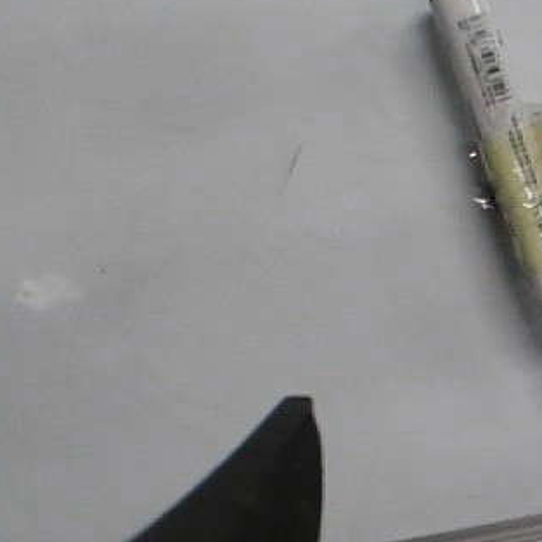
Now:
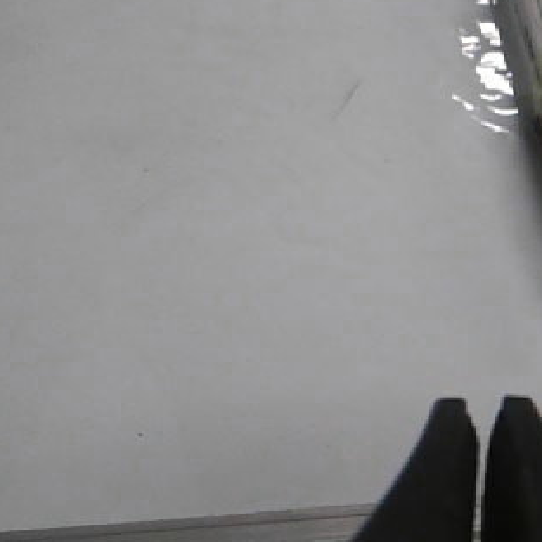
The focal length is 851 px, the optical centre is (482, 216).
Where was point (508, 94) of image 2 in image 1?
[457, 144]
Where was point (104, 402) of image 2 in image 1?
[127, 492]
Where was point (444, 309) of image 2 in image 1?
[419, 371]
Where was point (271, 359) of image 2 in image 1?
hidden
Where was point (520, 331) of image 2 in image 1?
[491, 384]
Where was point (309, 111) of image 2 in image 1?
[254, 187]
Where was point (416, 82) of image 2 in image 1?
[360, 140]
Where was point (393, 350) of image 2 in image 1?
[377, 415]
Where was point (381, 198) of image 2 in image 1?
[344, 271]
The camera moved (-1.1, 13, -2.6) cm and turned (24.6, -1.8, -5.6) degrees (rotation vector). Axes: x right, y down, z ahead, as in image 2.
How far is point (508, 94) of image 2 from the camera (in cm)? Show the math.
Same point in image 1: (457, 144)
Lens distortion: small
Corrected for the turn = (457, 144) rotated by (-24.6, 1.8, 5.6) degrees = (472, 520)
Parallax in y = 520 - 94 = 426 px
Pixels from centre = 520 - 216 = 304 px
Depth = (focal length · move down - pixels from centre · move ahead) / parallax = (851 · 13 - 304 · (-2.6)) / 426 = (11063 - (-790.4)) / 426 = 11853.4 / 426 = 27.8 cm
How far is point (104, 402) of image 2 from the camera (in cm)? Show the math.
Same point in image 1: (127, 492)
Lens distortion: small
Corrected for the turn = (127, 492) rotated by (-24.6, 1.8, 5.6) degrees = (14, 936)
Parallax in y = 936 - 402 = 534 px
Pixels from centre = 936 - 216 = 720 px
Depth = (focal length · move down - pixels from centre · move ahead) / parallax = (851 · 13 - 720 · (-2.6)) / 534 = (11063 - (-1872)) / 534 = 12935 / 534 = 24.2 cm
